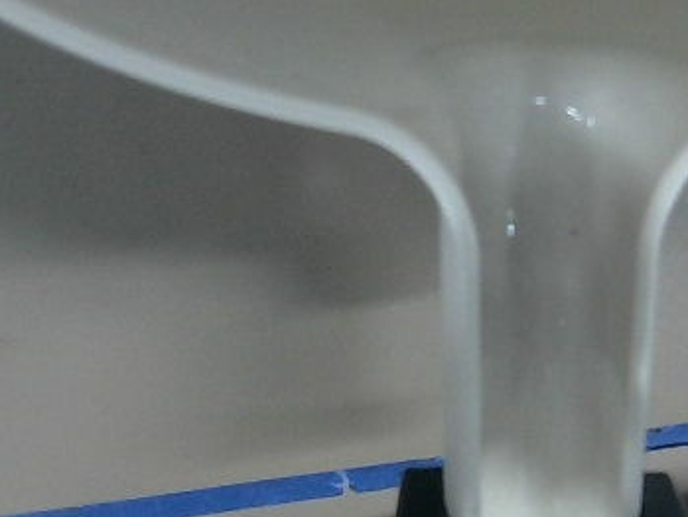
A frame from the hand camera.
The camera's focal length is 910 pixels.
<question>How far back from the lens is the spot at pixel [578, 478]?</question>
<answer>5.6 in</answer>
<question>Estimate the distance between the camera and the spot at pixel [158, 156].</question>
<answer>7.1 in</answer>
<question>Estimate the extra distance from the camera to the spot at pixel [233, 399] compared with the spot at pixel [480, 30].</question>
<answer>2.5 in</answer>
<question>the depth at the spot at pixel [202, 190]?</question>
<answer>7.2 in</answer>
<question>So how far away from us is the spot at pixel [2, 24] in this picture?</question>
<answer>6.6 in</answer>
<question>How far off is the spot at pixel [160, 243] from whoever took this picture?</question>
<answer>7.4 in</answer>
